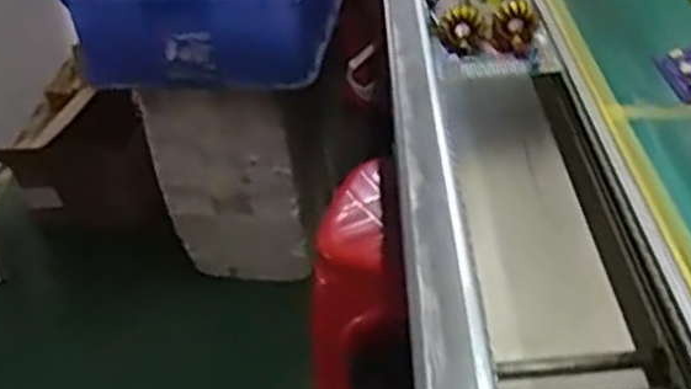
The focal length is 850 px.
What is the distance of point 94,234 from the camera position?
1.995 metres

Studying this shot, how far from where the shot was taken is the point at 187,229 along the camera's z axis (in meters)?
1.798

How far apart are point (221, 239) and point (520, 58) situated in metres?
0.988

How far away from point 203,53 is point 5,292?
0.828m

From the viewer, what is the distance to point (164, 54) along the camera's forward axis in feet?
4.742

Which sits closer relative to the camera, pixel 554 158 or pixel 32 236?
pixel 554 158

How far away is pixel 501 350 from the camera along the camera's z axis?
69.1 cm

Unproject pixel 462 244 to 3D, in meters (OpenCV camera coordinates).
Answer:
(0.089, 0.038, 0.643)

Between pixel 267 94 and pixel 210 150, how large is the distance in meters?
0.197

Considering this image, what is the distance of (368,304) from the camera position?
3.855 ft

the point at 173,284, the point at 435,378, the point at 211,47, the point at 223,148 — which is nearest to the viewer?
the point at 435,378

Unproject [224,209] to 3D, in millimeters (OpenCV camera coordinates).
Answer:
(-237, 32, 1719)

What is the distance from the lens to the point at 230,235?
1.738 m

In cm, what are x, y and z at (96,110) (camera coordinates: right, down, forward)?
(-57.1, -19.3, 204.7)

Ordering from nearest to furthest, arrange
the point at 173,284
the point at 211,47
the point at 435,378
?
1. the point at 435,378
2. the point at 211,47
3. the point at 173,284

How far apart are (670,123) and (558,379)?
0.941ft

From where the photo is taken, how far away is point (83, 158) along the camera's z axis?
1995 mm

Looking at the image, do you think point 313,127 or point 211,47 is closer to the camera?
point 211,47

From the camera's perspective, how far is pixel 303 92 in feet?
5.036

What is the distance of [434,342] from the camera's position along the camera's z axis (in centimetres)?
54.1

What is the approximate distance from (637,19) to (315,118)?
0.670m

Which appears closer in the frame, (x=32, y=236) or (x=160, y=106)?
(x=160, y=106)

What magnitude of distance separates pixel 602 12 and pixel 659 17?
0.079 meters
